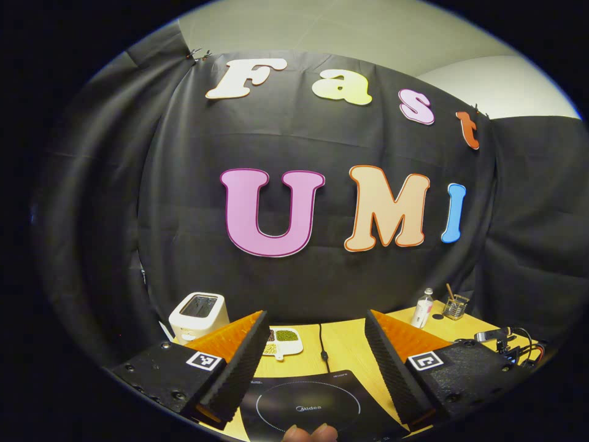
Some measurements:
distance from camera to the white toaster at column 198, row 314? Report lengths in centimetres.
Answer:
38.6 centimetres or so.
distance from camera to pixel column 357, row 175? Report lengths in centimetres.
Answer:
54.4 centimetres or so.
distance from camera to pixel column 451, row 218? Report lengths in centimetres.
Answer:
61.2 centimetres or so.
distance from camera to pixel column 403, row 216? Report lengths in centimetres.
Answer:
57.9 centimetres or so.
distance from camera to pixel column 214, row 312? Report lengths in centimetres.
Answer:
40.9 centimetres or so.
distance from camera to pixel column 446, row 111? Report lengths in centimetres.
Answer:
56.9 centimetres or so.
